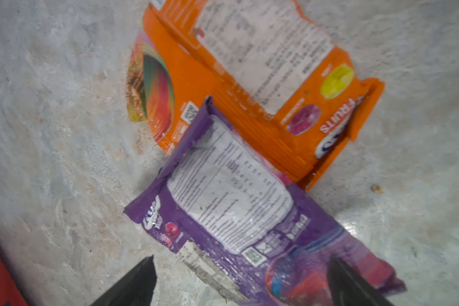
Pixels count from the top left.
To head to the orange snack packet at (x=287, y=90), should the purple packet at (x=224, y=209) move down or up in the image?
Up.
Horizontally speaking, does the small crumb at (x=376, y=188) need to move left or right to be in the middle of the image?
Left.
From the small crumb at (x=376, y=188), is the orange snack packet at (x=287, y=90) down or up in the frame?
Up.
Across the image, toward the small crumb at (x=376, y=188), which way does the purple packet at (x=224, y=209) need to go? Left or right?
Right.
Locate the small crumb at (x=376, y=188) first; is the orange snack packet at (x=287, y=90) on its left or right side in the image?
Left.
